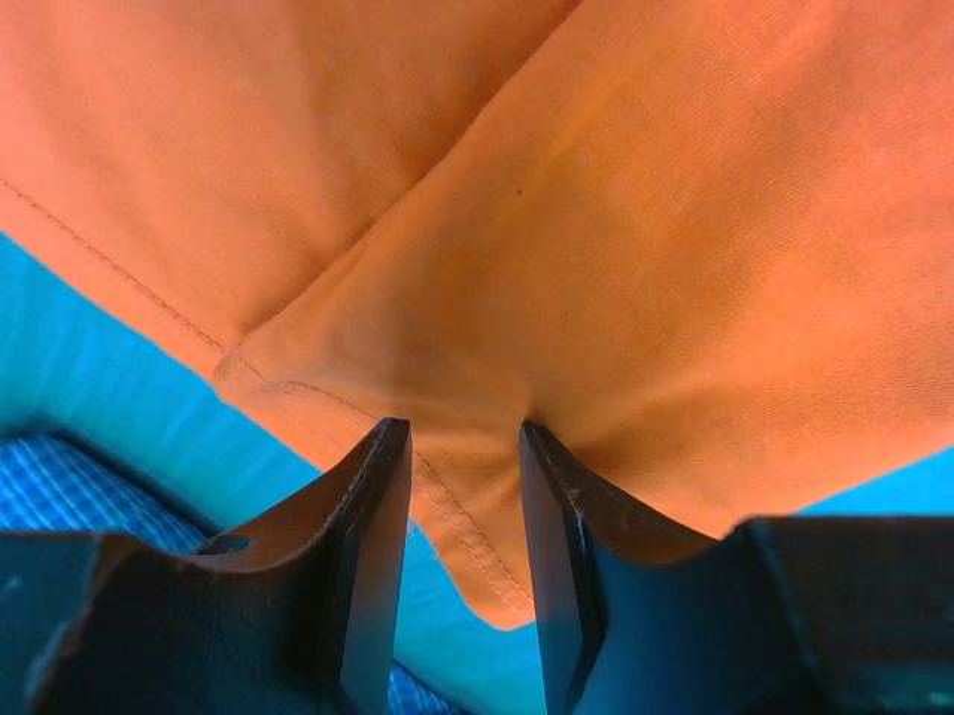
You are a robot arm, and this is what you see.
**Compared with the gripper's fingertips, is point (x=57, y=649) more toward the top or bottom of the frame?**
bottom

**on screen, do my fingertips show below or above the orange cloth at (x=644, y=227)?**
below

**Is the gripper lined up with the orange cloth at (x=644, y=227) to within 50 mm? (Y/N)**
N

